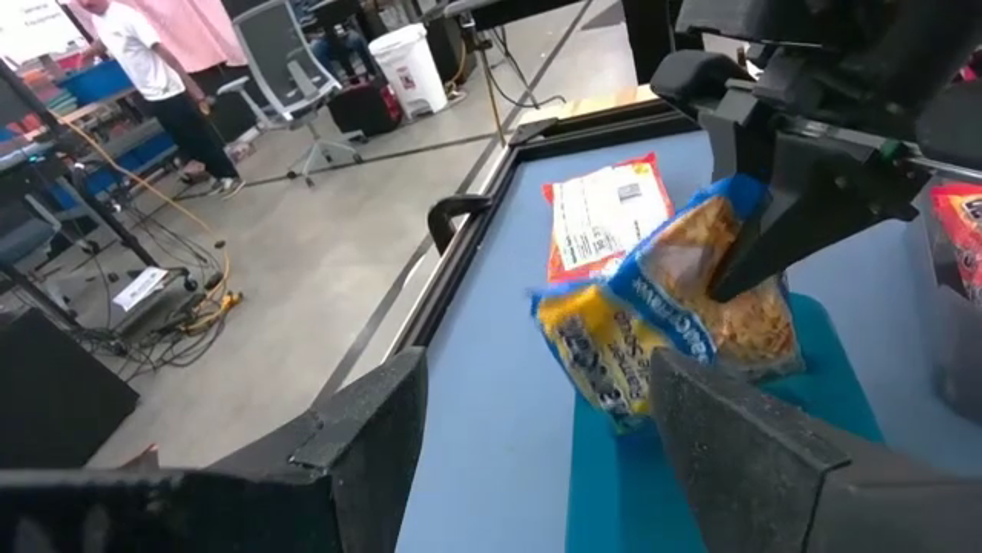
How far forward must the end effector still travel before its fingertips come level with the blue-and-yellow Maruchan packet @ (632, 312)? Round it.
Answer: The along-axis distance from the fingertips to the blue-and-yellow Maruchan packet @ (632, 312) works out to 11 cm.
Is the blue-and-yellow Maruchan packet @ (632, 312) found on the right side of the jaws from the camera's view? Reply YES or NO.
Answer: YES
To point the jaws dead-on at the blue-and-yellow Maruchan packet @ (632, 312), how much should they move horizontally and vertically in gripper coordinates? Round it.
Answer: In gripper coordinates, pointing the fingers straight at the blue-and-yellow Maruchan packet @ (632, 312) calls for a shift of 5 cm to the right and 4 cm down.
